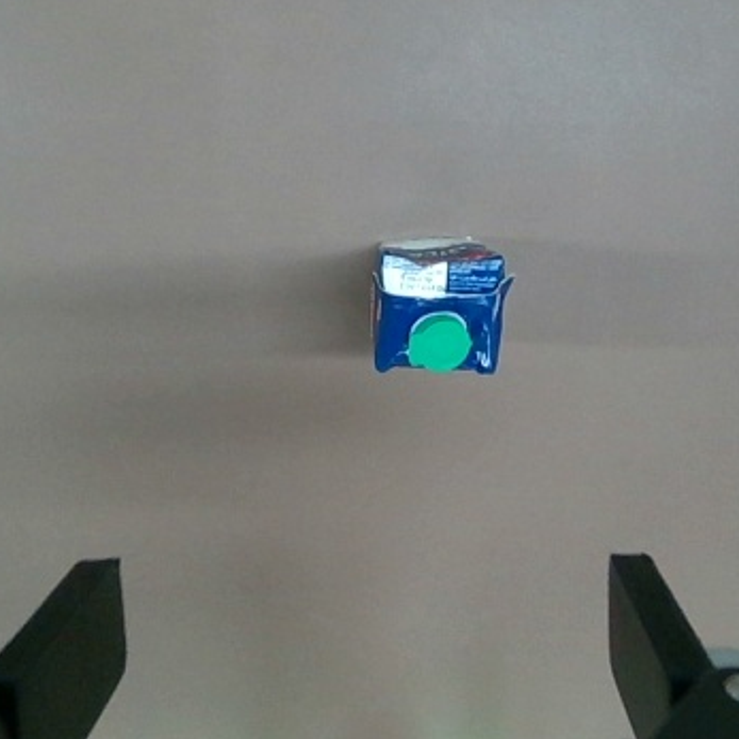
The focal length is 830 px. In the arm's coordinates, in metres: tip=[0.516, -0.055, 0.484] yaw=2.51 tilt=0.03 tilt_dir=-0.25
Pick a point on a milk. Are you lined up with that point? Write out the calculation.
Milk: at (437, 309)
Spot straight below the gripper: (410, 313)
Error right in the image ~ 0.014 m
Error up in the image ~ 0.001 m
Image right, in the arm's axes = (cos(yaw), sin(yaw)) = (cos(2.51), sin(2.51)) = (-0.807, 0.590)
Image up, in the arm's axes = (-sin(yaw), cos(yaw)) = (-0.590, -0.807)
Move = error right * image right + error up * image up = 0.014 * (-0.807, 0.590) + 0.001 * (-0.590, -0.807) = (-0.012, 0.007) m
New position = tip + move = (0.516, -0.055) + (-0.012, 0.007) = (0.504, -0.048) m
Distance to move = sqrt((-0.012)**2 + 0.007**2) = 0.014 m
Lined up (within 0.02 m)? 0.014 < 0.02, so yes
